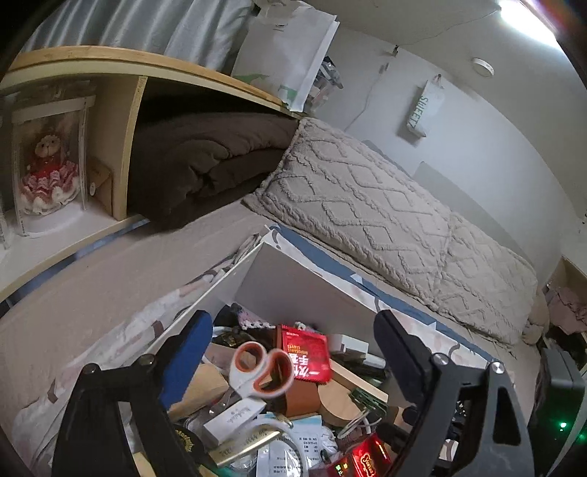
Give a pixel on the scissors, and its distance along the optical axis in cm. (258, 371), 18.7 centimetres
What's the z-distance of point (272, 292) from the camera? 29.2 centimetres
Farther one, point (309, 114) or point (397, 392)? Point (309, 114)
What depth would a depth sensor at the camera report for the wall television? No wall television in view
